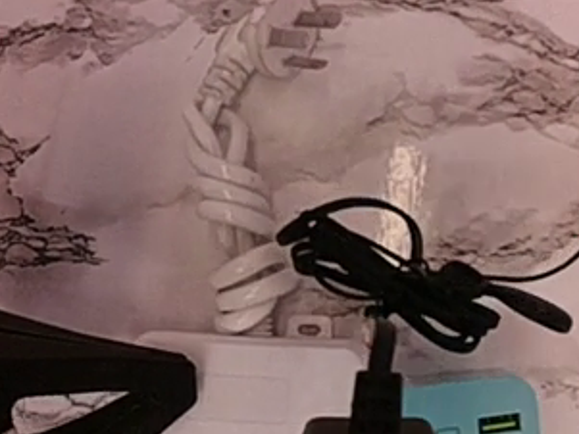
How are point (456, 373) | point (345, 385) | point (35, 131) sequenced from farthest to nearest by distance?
point (35, 131)
point (456, 373)
point (345, 385)

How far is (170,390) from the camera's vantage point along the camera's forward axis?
0.188 metres

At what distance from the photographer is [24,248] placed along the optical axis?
0.256 m

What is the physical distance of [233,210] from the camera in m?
0.213

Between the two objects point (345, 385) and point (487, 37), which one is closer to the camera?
point (345, 385)

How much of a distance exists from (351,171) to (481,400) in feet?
0.312

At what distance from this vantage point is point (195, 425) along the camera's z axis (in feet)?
0.662

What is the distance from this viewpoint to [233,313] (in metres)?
0.212

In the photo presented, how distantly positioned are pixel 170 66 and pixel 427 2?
0.346ft

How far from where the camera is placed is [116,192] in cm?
25.4

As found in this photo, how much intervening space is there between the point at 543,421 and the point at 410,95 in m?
0.129

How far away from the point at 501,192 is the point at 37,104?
7.53 inches

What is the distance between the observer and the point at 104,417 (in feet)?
0.607

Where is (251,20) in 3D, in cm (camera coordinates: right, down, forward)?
(-1.4, -7.0, 23.0)

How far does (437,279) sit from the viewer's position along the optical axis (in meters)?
0.182

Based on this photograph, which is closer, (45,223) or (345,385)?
(345,385)

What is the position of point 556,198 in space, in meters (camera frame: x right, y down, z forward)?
(0.096, -0.006, 0.227)

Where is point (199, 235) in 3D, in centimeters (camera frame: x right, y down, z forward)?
(-3.3, 0.7, 24.5)

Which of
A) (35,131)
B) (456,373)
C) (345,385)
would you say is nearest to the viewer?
(345,385)

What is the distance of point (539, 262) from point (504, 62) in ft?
0.253

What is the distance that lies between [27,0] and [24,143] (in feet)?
0.228

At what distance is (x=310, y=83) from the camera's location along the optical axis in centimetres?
25.0

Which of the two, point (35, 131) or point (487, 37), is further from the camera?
point (35, 131)
